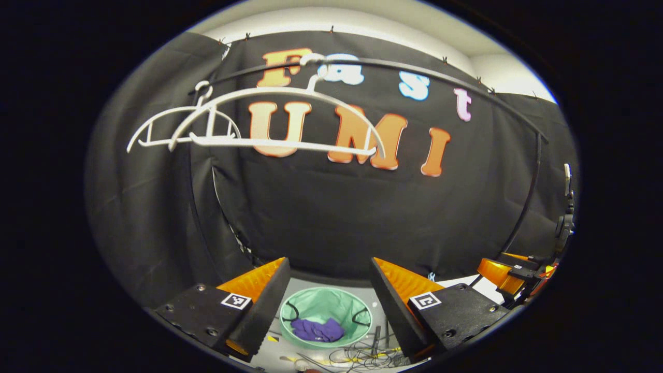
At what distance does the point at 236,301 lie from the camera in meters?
0.060

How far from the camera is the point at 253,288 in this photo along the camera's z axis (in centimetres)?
8.6

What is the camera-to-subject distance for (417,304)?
2.32 inches
